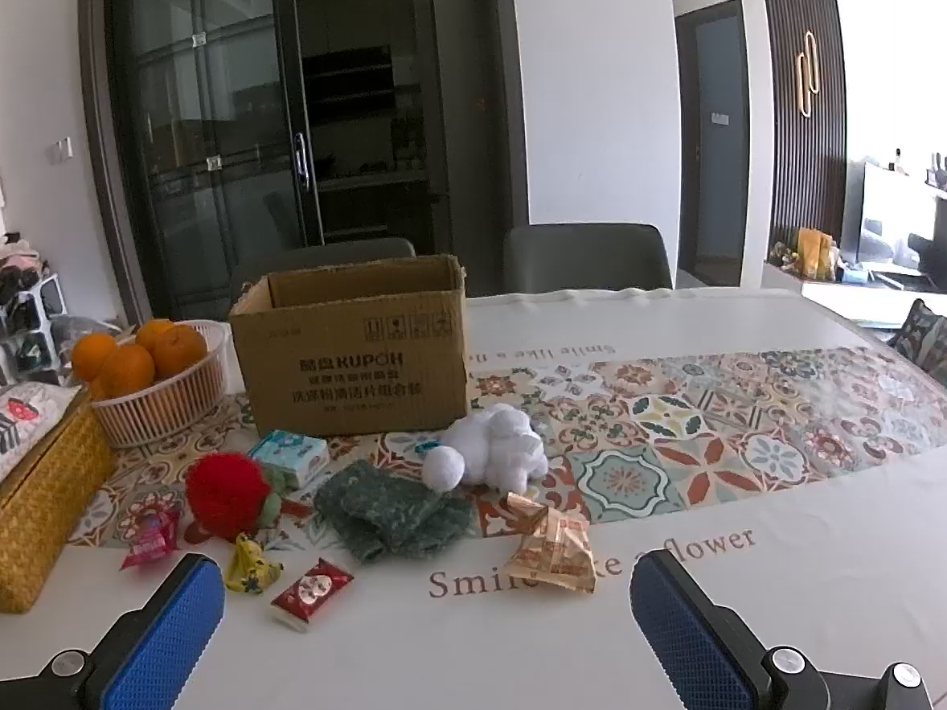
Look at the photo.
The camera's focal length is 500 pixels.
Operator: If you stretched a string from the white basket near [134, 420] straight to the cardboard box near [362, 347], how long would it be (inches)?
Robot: 11.8
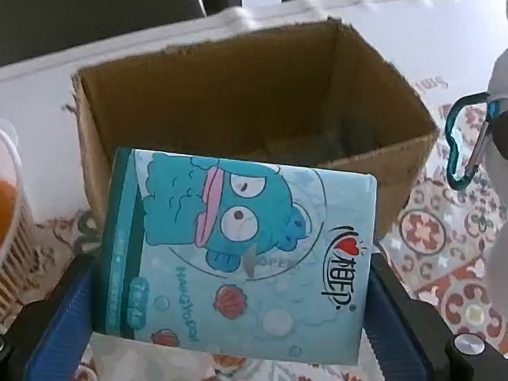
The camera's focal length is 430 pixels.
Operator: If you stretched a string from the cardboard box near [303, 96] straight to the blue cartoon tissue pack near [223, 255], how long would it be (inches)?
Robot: 12.7
